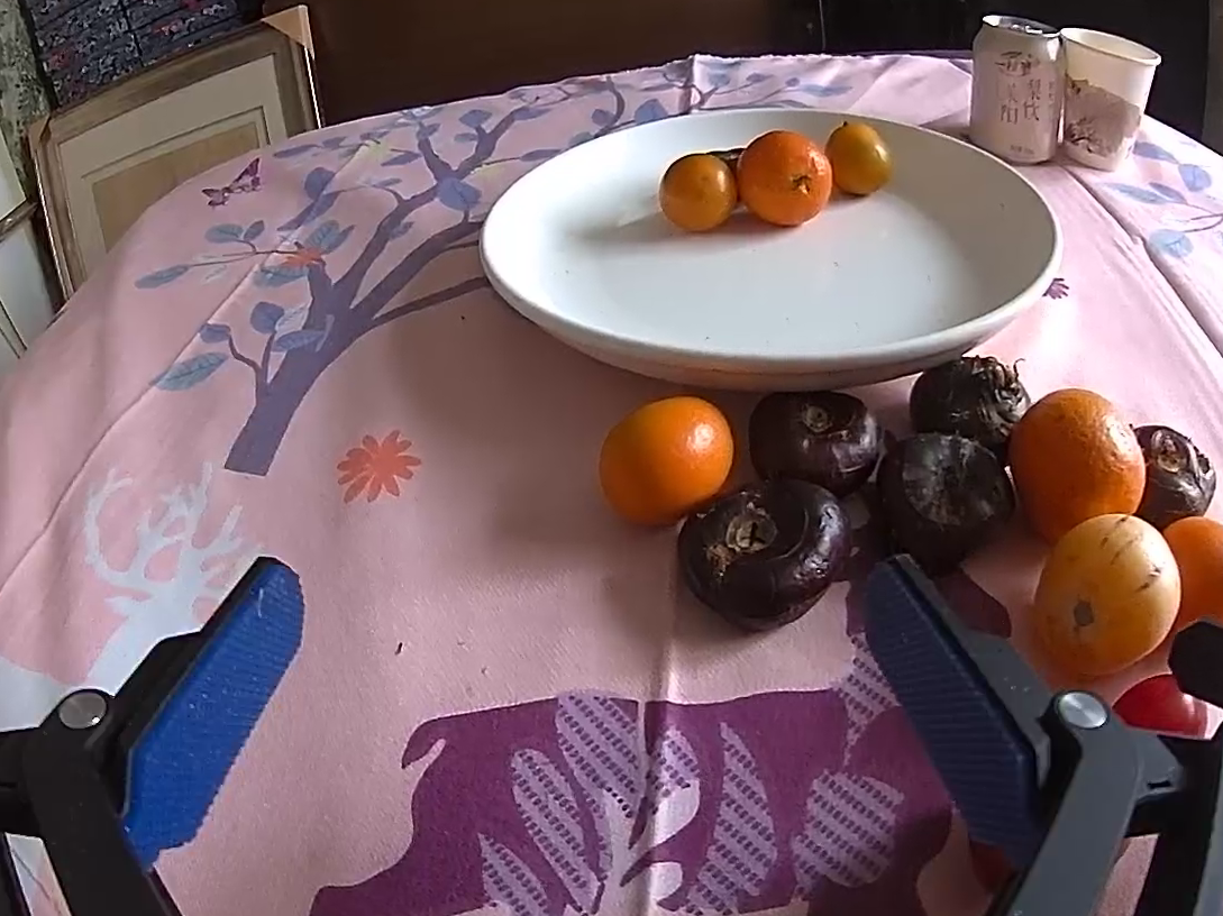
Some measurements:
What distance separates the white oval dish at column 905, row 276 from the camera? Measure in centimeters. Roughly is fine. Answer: roughly 27 centimeters
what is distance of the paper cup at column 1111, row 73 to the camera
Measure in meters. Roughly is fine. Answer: roughly 0.30 meters
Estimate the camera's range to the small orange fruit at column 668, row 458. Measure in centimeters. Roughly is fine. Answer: roughly 19 centimeters
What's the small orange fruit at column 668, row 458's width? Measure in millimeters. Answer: roughly 40 millimeters
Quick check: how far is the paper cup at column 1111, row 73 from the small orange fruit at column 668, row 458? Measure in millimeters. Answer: roughly 387 millimeters
